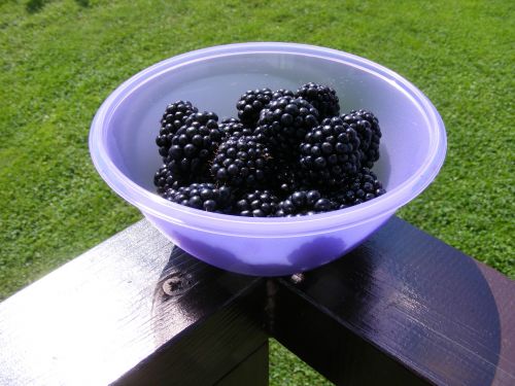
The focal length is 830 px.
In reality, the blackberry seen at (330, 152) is twenty-five millimetres wide.
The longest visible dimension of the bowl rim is one hundred thirty-two millimetres.
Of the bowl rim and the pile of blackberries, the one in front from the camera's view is the bowl rim.
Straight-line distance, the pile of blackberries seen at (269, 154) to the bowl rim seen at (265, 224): sixty-three millimetres.
